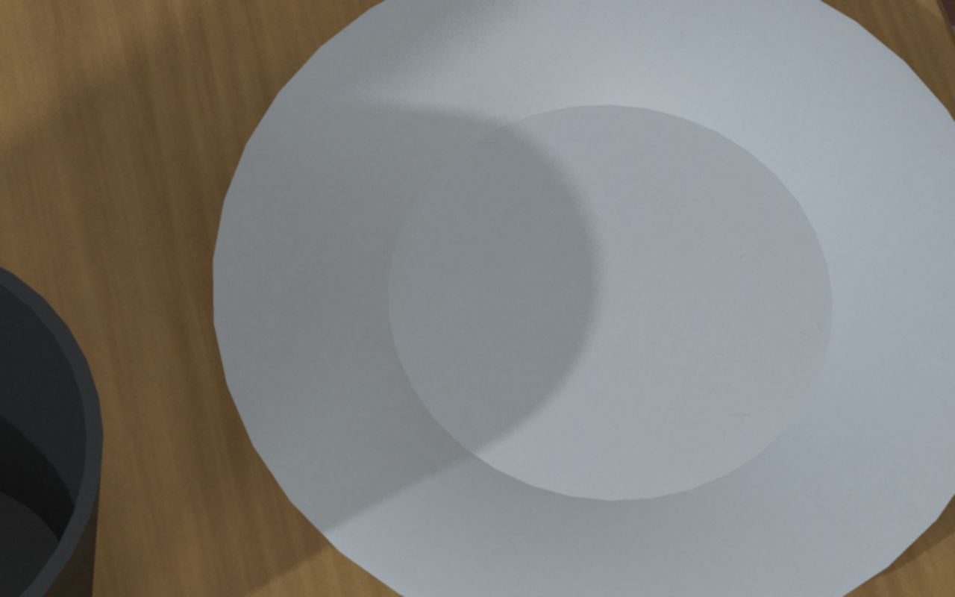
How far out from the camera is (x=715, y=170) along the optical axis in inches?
21.23

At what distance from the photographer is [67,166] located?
543 mm

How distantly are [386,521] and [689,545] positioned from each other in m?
0.063

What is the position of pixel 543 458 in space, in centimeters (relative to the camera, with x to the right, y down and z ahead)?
(1.4, 3.4, 50.6)

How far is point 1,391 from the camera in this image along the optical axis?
0.466 m

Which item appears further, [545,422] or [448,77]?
[448,77]

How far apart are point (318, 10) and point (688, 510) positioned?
6.09 inches

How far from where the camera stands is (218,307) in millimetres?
510

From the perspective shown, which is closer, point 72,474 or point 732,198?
point 72,474

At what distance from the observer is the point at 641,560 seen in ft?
1.603

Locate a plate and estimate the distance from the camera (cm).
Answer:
(600,298), 52.4 cm

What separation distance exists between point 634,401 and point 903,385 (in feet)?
0.190

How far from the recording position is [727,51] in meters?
0.546

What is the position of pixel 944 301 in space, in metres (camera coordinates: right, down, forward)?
(0.102, 0.001, 0.515)

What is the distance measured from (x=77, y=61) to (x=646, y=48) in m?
0.134

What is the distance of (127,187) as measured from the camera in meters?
0.540

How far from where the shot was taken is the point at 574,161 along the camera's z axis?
1.772 feet

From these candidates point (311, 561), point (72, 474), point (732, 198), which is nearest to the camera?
point (72, 474)
